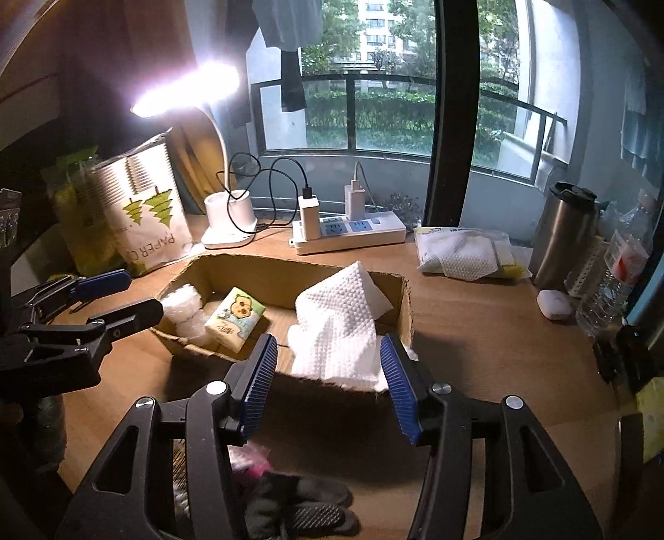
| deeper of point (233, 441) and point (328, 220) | Point (328, 220). |
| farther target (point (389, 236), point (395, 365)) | Point (389, 236). |
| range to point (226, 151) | 398 millimeters. |
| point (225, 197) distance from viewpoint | 440 millimeters. |
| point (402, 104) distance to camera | 428 millimeters. |
